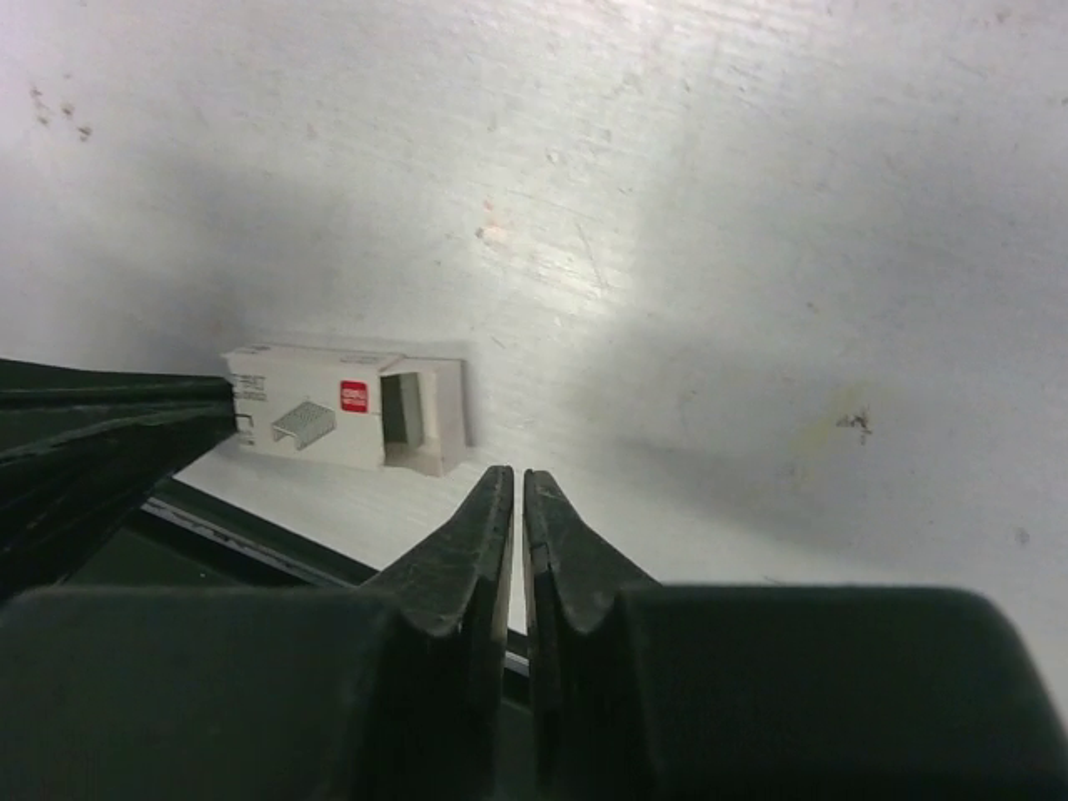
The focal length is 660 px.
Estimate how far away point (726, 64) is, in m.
0.135
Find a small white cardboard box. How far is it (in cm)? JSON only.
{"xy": [364, 409], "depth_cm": 17.7}
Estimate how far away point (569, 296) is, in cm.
16.5
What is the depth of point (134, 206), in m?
0.198
